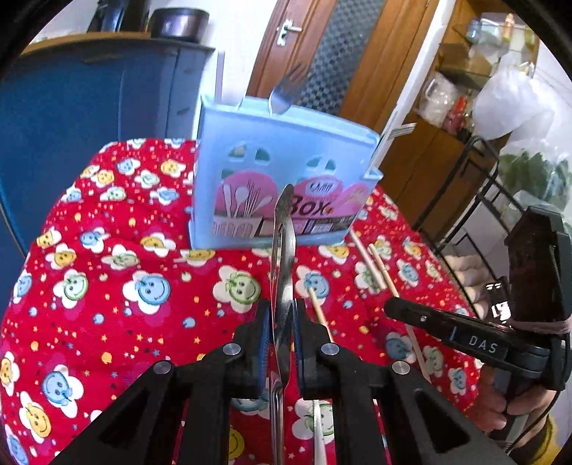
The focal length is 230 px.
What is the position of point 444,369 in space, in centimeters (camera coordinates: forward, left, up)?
(17.1, -17.7, -14.8)

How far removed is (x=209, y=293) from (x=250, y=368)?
0.377 ft

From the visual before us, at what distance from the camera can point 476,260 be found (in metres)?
0.467

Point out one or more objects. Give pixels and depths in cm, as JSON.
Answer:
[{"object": "fork", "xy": [288, 89], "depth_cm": 17.7}, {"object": "metal utensil handle", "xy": [281, 259], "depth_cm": 10.9}, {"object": "red smiley tablecloth", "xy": [122, 288], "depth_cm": 14.0}, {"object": "blue utensil box", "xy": [281, 178], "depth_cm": 17.7}]

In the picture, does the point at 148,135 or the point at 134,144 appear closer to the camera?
the point at 134,144

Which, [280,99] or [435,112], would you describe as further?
[435,112]

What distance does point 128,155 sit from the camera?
0.975ft

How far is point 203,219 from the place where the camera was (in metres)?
0.186

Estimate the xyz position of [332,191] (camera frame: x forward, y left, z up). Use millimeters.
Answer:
(198, -41, 37)

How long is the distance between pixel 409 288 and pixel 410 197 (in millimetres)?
879

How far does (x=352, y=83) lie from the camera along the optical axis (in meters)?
1.104

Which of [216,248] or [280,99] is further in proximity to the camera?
[216,248]

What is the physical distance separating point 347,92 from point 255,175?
4.327ft

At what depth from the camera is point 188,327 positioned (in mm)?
150

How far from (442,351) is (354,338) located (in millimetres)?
124

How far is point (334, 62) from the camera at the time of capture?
1.021 m

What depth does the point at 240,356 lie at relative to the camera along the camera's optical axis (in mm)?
69

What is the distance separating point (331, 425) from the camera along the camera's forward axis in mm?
120
